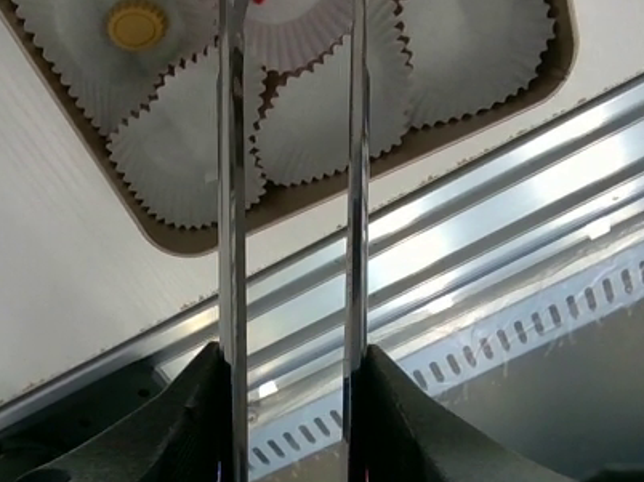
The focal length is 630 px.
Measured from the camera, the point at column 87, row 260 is 0.31 meters away.
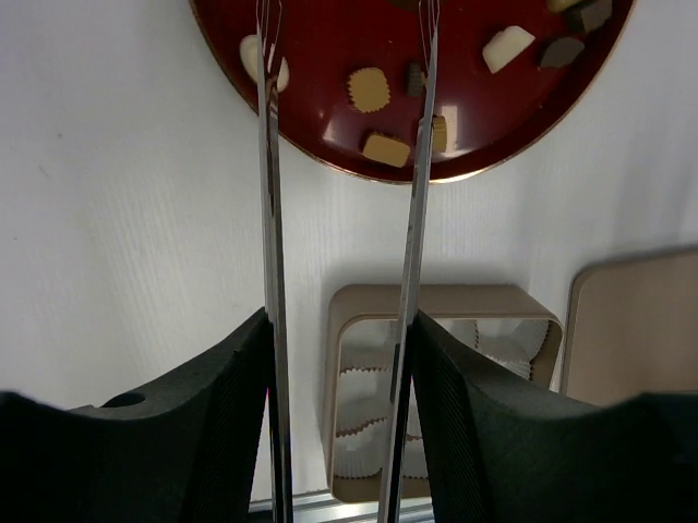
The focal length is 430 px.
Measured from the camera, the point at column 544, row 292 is 0.39 meters away.
